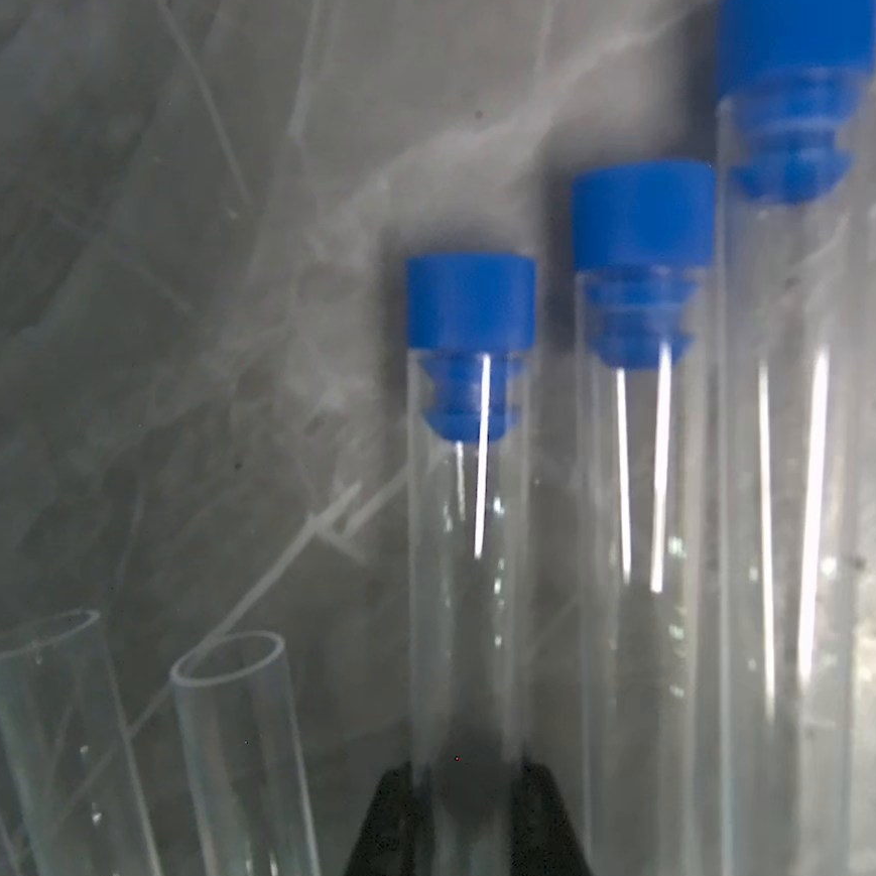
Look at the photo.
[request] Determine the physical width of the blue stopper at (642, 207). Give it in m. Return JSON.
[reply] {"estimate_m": 0.015}
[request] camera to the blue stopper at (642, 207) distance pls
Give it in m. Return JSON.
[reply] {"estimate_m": 0.075}
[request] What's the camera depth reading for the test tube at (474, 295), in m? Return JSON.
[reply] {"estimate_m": 0.080}
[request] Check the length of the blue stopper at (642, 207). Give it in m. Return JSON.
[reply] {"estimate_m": 0.023}
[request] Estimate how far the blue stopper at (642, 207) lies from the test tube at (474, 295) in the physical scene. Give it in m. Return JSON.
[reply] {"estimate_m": 0.021}
